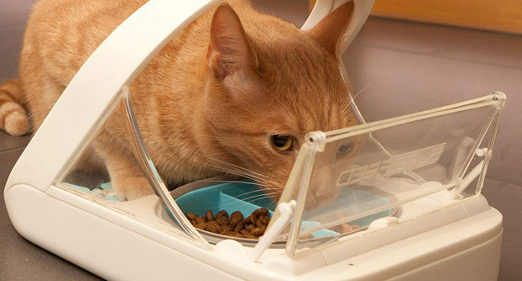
Q: Can you tell how far the white hinge arm at <274, 230> is from the camera?
(A) 108 centimetres
(B) 27 centimetres
(C) 42 centimetres
(D) 68 centimetres
A: D
Q: What's the camera's distance to the transparent plastic lid?
(A) 145 centimetres
(B) 73 centimetres
(C) 286 centimetres
(D) 566 centimetres
A: B
